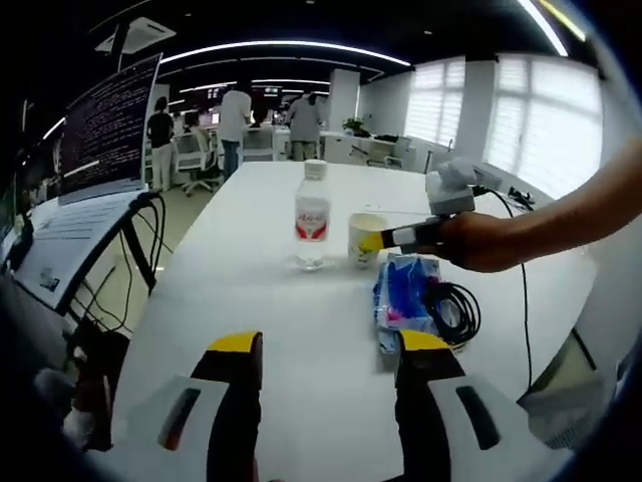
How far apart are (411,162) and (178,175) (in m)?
3.798

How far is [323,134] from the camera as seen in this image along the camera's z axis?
303.3 cm

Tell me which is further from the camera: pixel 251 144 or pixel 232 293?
pixel 251 144

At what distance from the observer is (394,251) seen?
0.433 m

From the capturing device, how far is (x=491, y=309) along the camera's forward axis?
0.296m

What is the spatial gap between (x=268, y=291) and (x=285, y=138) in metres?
2.964

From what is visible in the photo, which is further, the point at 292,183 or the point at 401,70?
the point at 401,70

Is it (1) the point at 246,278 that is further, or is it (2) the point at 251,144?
(2) the point at 251,144

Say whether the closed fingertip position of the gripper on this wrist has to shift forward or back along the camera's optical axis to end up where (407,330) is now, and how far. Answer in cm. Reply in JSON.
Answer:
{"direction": "back", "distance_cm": 3.2}

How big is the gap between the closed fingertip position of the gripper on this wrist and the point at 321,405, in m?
0.134

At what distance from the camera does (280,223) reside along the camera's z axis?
1.602ft

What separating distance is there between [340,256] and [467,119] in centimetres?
358.9

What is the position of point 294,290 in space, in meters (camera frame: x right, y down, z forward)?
(-0.051, 0.079, 0.317)

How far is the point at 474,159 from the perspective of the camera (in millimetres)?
2467

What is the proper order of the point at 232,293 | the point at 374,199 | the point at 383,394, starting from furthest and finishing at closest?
the point at 374,199
the point at 232,293
the point at 383,394

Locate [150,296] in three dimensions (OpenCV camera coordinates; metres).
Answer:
(-0.293, 0.095, 0.251)

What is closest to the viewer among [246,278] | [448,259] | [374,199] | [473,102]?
[448,259]

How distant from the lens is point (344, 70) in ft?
15.572

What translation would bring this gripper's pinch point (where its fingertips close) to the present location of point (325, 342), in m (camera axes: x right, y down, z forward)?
(0.000, 0.079, 0.121)

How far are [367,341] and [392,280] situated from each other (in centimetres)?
10.7

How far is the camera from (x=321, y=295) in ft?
1.032

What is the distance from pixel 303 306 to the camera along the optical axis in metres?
0.292

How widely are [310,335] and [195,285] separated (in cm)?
20.5

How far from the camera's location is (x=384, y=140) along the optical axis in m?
3.517

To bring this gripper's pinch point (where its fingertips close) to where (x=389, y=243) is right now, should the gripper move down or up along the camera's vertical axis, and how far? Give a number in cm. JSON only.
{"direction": "up", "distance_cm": 4.5}

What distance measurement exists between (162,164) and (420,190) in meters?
3.366

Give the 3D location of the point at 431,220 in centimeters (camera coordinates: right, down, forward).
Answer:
(13.9, -2.5, 25.9)
